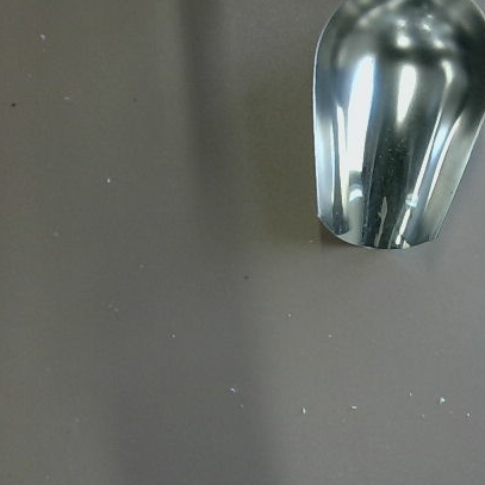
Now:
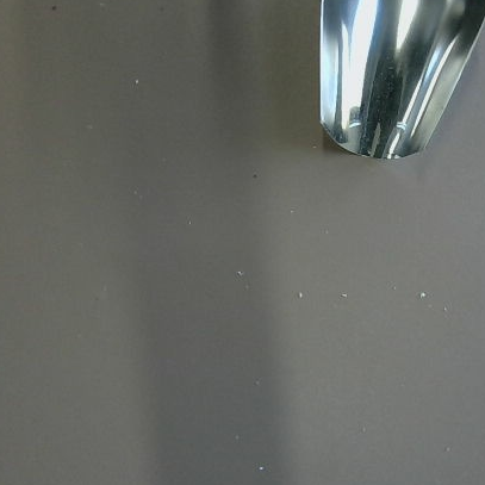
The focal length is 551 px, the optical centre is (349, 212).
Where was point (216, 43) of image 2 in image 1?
[196, 133]
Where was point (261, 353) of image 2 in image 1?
[262, 483]
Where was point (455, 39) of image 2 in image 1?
[461, 116]
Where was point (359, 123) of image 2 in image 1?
[361, 208]
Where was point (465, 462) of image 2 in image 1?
out of view
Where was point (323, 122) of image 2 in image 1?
[320, 213]
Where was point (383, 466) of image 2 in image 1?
out of view
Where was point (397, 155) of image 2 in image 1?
[406, 243]
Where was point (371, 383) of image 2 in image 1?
out of view
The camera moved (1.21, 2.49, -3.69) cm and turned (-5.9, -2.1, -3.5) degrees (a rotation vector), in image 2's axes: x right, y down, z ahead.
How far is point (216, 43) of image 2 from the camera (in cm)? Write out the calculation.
Same point in image 1: (196, 133)
Lens distortion: small
Without the rotation = (196, 133) rotated by (5.9, 2.1, 3.5) degrees = (221, 66)
Parallax in y = 66 - 43 = 23 px
Pixels from centre = 66 - 212 = -146 px
Depth = (focal length × move down - pixels from centre × move ahead) / parallax = (551 × 2.49 - (-146) × (-3.69)) / 23 = (1371.99 - 538.74) / 23 = 833.25 / 23 = 36.2 cm
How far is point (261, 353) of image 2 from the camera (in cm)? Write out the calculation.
Same point in image 1: (262, 483)
Lens distortion: small
Without the rotation = (262, 483) rotated by (5.9, 2.1, 3.5) degrees = (272, 410)
Parallax in y = 410 - 353 = 57 px
Pixels from centre = 410 - 212 = 198 px
Depth = (focal length × move down - pixels from centre × move ahead) / parallax = (551 × 2.49 - 198 × (-3.69)) / 57 = (1371.99 - (-730.62)) / 57 = 2102.61 / 57 = 36.9 cm
